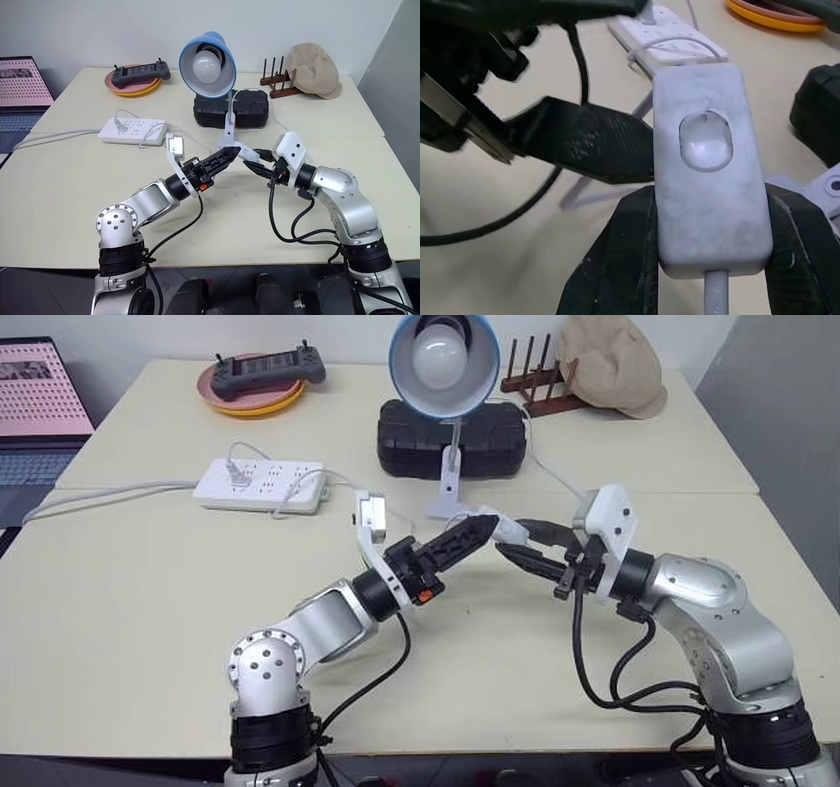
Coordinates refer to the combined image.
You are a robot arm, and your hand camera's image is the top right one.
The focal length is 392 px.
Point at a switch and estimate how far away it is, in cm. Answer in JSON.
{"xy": [705, 167], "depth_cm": 8.9}
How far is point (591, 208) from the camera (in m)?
0.267
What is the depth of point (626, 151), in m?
0.143
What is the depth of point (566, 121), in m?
0.152
